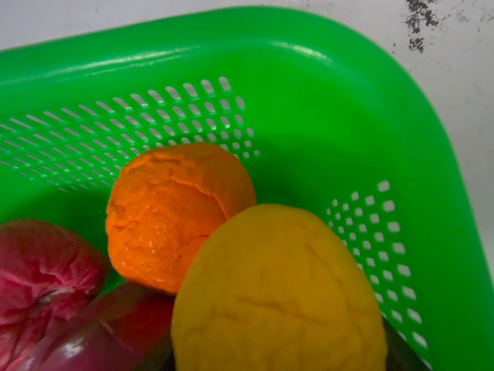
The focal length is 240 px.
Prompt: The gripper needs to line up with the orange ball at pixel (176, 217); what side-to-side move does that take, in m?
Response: Left: 0.043 metres

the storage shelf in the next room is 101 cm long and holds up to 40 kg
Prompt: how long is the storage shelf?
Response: 101 cm

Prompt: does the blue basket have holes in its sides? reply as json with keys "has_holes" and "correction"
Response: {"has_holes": true, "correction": "the basket is green, not blue"}

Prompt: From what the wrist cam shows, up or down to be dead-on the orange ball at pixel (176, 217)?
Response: Up

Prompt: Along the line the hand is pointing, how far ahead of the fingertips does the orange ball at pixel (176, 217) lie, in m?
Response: 0.020 metres

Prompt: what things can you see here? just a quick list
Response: green basket, orange round thing, yellow round thing, dark red or pink things

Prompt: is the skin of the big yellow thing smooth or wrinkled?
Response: a bit wrinkled

